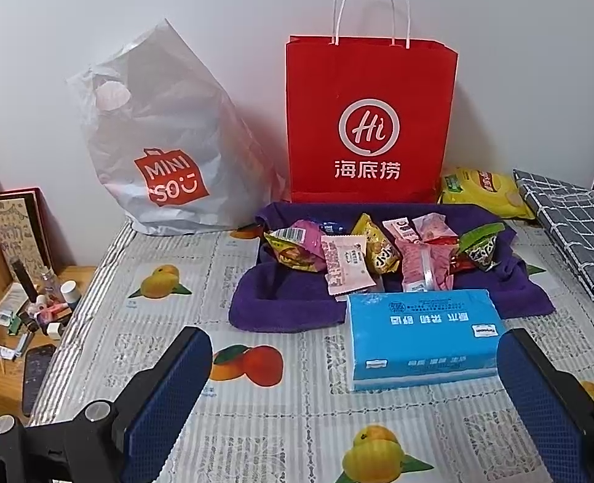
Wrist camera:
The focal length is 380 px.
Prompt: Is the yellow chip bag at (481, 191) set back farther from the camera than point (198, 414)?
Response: yes

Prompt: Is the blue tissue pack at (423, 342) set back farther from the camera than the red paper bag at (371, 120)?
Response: no

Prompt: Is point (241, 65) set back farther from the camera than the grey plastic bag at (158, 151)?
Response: yes

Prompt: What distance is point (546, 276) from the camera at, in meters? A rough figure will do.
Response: approx. 0.45 m

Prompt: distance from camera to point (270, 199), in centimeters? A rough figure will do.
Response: approx. 59 cm

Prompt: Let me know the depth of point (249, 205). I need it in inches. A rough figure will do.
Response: approx. 22 in

